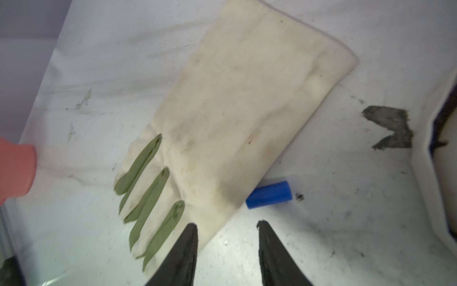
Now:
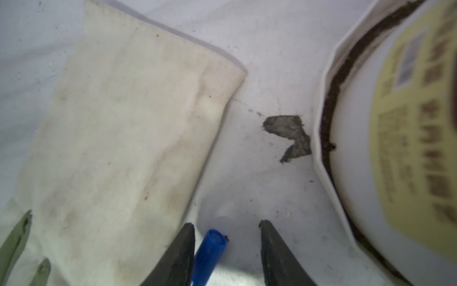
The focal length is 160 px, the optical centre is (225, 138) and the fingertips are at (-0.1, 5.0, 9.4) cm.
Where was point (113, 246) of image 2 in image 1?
[218, 170]
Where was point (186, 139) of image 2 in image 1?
[290, 106]
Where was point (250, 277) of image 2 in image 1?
[316, 234]
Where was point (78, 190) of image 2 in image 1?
[198, 127]
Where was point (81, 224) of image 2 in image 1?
[198, 149]
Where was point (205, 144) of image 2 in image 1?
[306, 114]
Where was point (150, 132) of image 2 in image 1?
[260, 96]
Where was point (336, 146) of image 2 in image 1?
[447, 143]
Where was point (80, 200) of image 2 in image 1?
[199, 133]
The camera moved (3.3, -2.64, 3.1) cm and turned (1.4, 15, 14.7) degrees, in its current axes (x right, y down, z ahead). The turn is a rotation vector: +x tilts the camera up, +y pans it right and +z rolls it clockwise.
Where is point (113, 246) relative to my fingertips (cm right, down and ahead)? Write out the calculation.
Match in image 1: (218, 170)
Lens distortion: small
Corrected for the turn = (218, 170) rotated by (-1.4, -15, -14.7) degrees = (184, 182)
Disparity in x = 184 − 113 = 71 px
Pixels from centre = 184 − 225 = -41 px
Depth = (focal length × move right − pixels from centre × move ahead) ÷ disparity = (160 × 3.3 − (-41) × 3.1) ÷ 71 = (528 − (-127.1)) ÷ 71 = 655.1 ÷ 71 = 9.2 cm
Right of the camera ≈ -6.5 cm
Down from the camera ≈ 5.8 cm
Offset = (right, down, depth) − fingertips = (-6.5, 5.8, 9.2) − (-0.1, 5.0, 9.4) = (-6.4, 0.8, -0.2) cm
Between the fingers? no
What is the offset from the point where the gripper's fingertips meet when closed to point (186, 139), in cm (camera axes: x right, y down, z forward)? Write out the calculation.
Match in image 1: (290, 106)
Lens distortion: small
Corrected for the turn = (290, 106) rotated by (-1.4, -15, -14.7) degrees = (236, 103)
Disparity in x = 236 − 186 = 50 px
Pixels from centre = 236 − 225 = 11 px
Depth = (focal length × move right − pixels from centre × move ahead) ÷ disparity = (160 × 3.3 − 11 × 3.1) ÷ 50 = (528 − 34.1) ÷ 50 = 493.9 ÷ 50 = 9.9 cm
Right of the camera = (x − centre x) × depth ÷ focal length = (186 − 225) × 9.9 ÷ 160 = -2.4 cm
Down from the camera = (y − centre y) × depth ÷ focal length = (139 − 138) × 9.9 ÷ 160 = 0.1 cm
Offset = (right, down, depth) − fingertips = (-2.4, 0.1, 9.9) − (-0.1, 5.0, 9.4) = (-2.3, -4.9, 0.5) cm
Between the fingers? no
